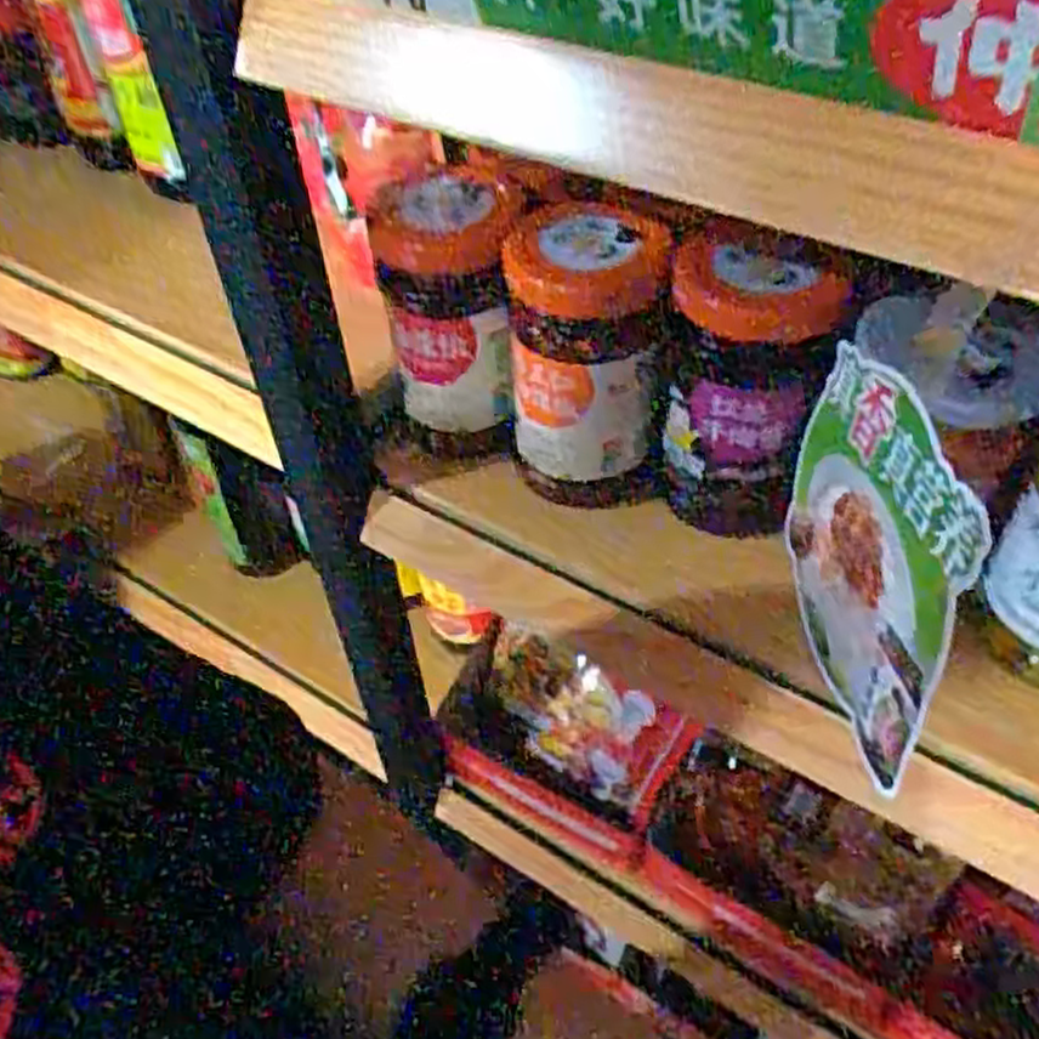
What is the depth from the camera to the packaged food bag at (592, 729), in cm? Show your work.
Edge pixels: (495, 640), (689, 749)
Physical size across the line of sight ≈ 14.6 cm
Size in pixels = sqrt((689 - 495)^2 + (749 - 640)^2) = 223 px
Focal length ≈ 960 px
Distance = focal length * physical size / size in pixels = 960 * 14.6 / 223 = 62.9 cm
